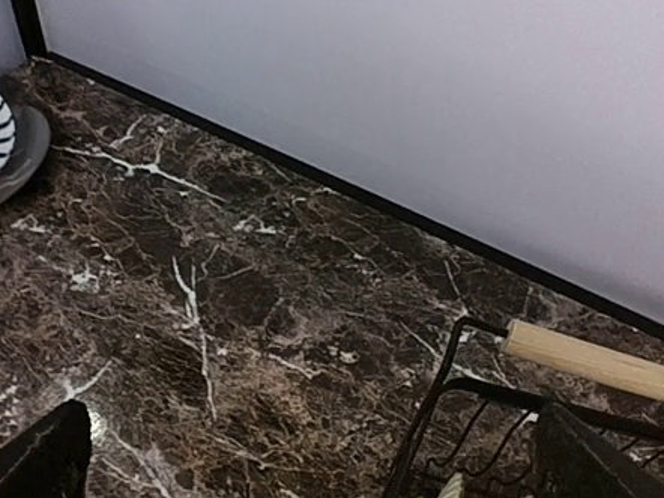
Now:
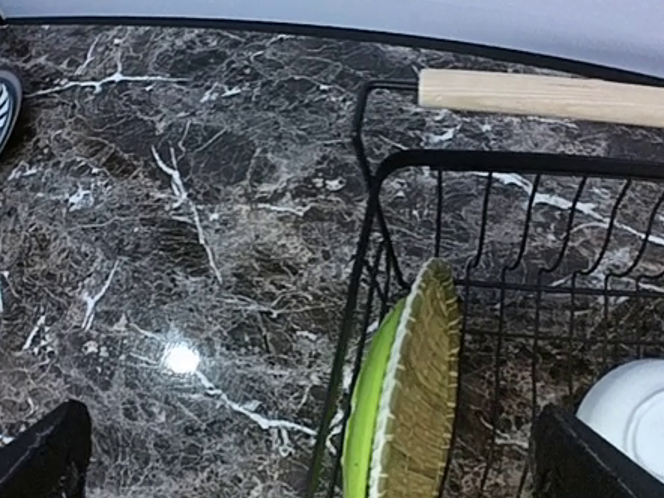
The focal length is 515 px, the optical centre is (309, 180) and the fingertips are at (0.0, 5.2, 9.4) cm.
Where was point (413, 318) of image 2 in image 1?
out of view
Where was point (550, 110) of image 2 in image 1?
[608, 381]
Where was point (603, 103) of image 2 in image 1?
[649, 382]
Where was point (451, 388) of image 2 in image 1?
out of view
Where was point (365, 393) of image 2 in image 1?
out of view
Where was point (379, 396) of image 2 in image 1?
out of view
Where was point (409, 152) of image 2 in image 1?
[472, 381]
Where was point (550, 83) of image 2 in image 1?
[615, 358]
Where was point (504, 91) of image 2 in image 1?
[579, 358]
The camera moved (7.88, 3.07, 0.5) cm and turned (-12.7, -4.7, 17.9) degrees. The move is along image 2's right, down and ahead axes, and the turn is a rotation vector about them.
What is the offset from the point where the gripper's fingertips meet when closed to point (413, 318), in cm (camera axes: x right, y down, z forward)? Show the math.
Same point in image 1: out of view, so can't triangulate
Depth by eye ≈ 23.1 cm
Right of the camera ≈ 4.8 cm
Down from the camera ≈ 6.4 cm
From the fingertips = (right, down, depth) - fingertips = (4.8, 6.4, 23.1) - (0.0, 5.2, 9.4) = (4.8, 1.2, 13.7) cm
Would closing now pinch that exact spot? no
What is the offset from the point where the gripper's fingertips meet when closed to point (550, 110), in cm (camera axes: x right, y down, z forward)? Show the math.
Same point in image 1: (608, 381)
Lens distortion: too large to triangulate
Depth by eye ≈ 20.9 cm
Right of the camera ≈ 10.6 cm
Down from the camera ≈ -3.1 cm
From the fingertips = (right, down, depth) - fingertips = (10.6, -3.1, 20.9) - (0.0, 5.2, 9.4) = (10.6, -8.3, 11.5) cm
Would closing now pinch that exact spot? no
